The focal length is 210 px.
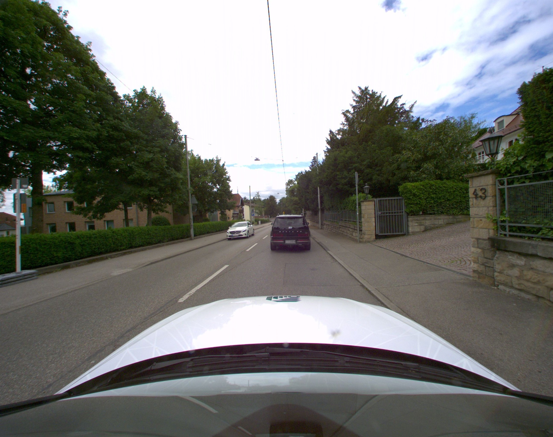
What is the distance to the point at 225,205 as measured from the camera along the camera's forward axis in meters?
30.3

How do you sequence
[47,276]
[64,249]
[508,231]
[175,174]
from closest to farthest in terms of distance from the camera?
[508,231] < [47,276] < [64,249] < [175,174]

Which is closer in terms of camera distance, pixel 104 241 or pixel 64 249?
pixel 64 249

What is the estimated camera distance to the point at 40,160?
33.2 ft

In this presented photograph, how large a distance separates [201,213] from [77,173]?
1386 cm

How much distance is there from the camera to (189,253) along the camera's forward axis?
10.6m

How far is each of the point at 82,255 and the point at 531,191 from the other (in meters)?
13.8

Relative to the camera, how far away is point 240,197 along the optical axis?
2896 inches

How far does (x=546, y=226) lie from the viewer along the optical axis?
2994 mm

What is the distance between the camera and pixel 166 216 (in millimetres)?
28886

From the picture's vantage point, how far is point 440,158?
10.5 meters

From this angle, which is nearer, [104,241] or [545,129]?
[545,129]

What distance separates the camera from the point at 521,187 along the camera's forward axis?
3371mm

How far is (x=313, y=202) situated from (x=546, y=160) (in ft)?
75.9

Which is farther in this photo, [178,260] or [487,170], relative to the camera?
[178,260]

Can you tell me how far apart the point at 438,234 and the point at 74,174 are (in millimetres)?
25479

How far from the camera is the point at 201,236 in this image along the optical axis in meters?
20.2

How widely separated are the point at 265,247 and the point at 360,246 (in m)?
4.76

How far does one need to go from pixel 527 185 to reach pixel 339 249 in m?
6.39

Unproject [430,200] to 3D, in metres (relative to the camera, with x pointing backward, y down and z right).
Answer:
(-9.95, -0.80, 7.23)

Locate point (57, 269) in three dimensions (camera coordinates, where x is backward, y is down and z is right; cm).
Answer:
(-763, 188, -824)

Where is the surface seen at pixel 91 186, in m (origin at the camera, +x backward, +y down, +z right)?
(-20.66, -3.03, -18.82)

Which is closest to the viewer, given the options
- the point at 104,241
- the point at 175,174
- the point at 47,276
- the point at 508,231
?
the point at 508,231
